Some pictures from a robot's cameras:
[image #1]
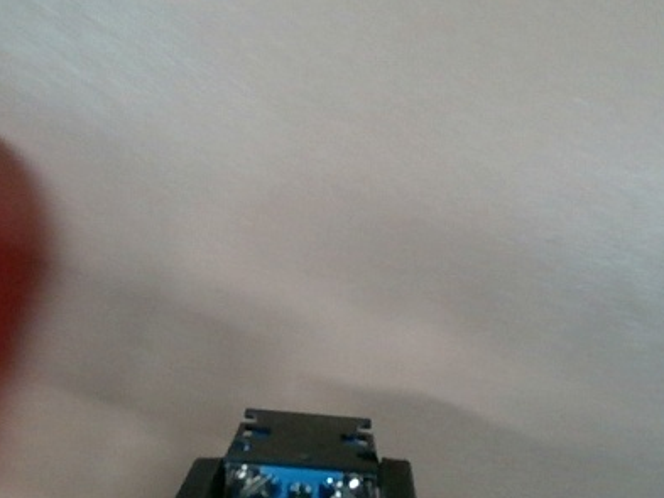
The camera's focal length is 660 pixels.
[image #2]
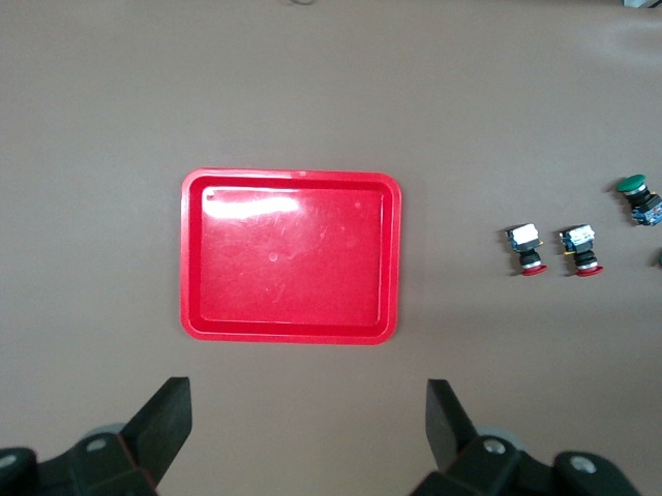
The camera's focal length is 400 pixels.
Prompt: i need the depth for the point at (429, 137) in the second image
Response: The depth is 24.9 inches.

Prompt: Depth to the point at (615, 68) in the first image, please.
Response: Maybe 7.7 inches.

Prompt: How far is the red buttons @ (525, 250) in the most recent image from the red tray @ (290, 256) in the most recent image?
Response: It comes to 14.5 inches.

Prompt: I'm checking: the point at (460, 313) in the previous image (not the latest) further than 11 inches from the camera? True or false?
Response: False

